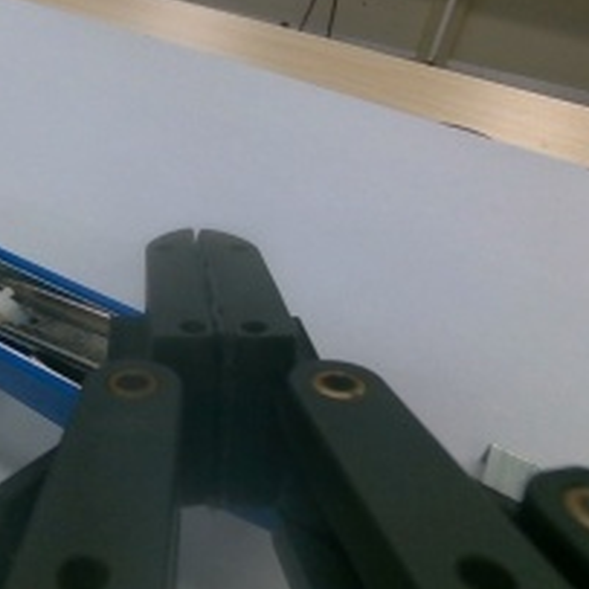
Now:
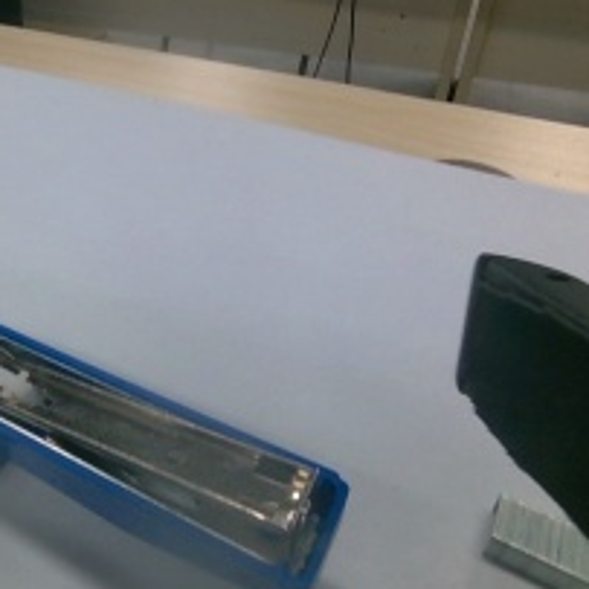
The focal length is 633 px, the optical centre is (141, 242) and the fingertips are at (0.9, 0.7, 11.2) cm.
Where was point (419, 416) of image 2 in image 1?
[409, 358]
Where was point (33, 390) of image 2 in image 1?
[17, 308]
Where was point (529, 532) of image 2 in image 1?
[518, 481]
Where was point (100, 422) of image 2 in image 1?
[90, 341]
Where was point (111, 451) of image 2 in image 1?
[99, 368]
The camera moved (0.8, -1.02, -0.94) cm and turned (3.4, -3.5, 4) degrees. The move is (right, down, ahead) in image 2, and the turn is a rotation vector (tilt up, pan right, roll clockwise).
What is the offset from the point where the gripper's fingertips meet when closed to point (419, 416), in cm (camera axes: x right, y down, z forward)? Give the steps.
Match in image 1: (409, 358)
Lens distortion: small
With the camera's turn undone = (409, 358) rotated by (-3.4, 3.5, -4) degrees = (469, 380)
Disparity in x = 469 − 419 = 50 px
Pixels from centre = 469 − 141 = 328 px
Depth = (focal length × move right − pixels from centre × move ahead) / disparity = (633 × 0.8 − 328 × (-0.94)) / 50 = (506.4 − (-308.32)) / 50 = 814.72 / 50 = 16.3 cm
Right of the camera = (x − centre x) × depth / focal length = (419 − 141) × 16.3 / 633 = 7.2 cm
Down from the camera = (y − centre y) × depth / focal length = (416 − 242) × 16.3 / 633 = 4.5 cm
From the fingertips = (right, down, depth) − fingertips = (7.2, 4.5, 16.3) − (0.9, 0.7, 11.2) = (6.3, 3.8, 5.1) cm
Would closing now pinch that exact spot? no
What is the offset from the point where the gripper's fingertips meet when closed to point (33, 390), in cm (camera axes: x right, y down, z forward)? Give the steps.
Match in image 1: (17, 308)
Lens distortion: small
With the camera's turn undone = (17, 308) rotated by (-3.4, 3.5, -4) degrees = (62, 353)
Disparity in y = 353 − 390 = -37 px
Pixels from centre = 353 − 242 = 111 px
Depth = (focal length × move down − pixels from centre × move ahead) / disparity = (633 × (-1.02) − 111 × (-0.94)) / (-37) = (-645.66 − (-104.34)) / (-37) = -541.32 / (-37) = 14.6 cm
Right of the camera = (x − centre x) × depth / focal length = (33 − 141) × 14.6 / 633 = -2.5 cm
Down from the camera = (y − centre y) × depth / focal length = (390 − 242) × 14.6 / 633 = 3.4 cm
From the fingertips = (right, down, depth) − fingertips = (-2.5, 3.4, 14.6) − (0.9, 0.7, 11.2) = (-3.4, 2.7, 3.4) cm
Would closing now pinch that exact spot? no
